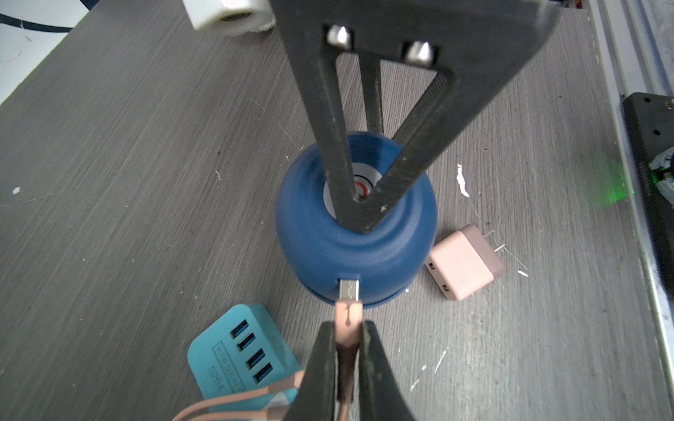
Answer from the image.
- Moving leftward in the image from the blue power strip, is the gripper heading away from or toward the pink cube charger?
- away from
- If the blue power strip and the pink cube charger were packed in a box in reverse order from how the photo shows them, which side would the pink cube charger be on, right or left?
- left
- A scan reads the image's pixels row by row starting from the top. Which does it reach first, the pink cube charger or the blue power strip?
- the pink cube charger
